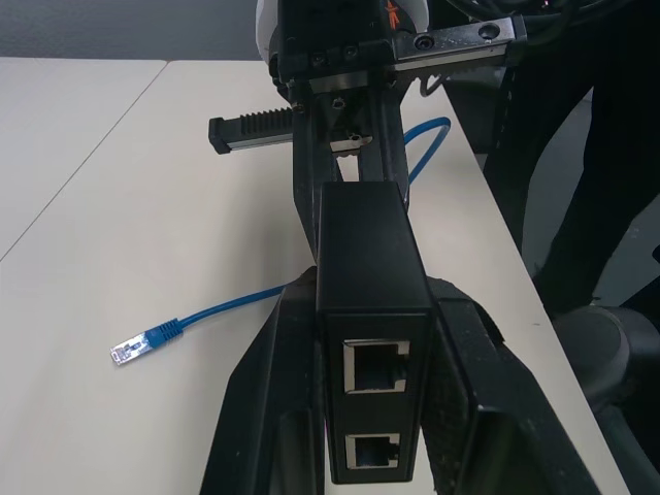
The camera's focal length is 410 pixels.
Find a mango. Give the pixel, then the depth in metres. Mango not found.
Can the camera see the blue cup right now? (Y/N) N.
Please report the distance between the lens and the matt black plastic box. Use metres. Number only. 0.074
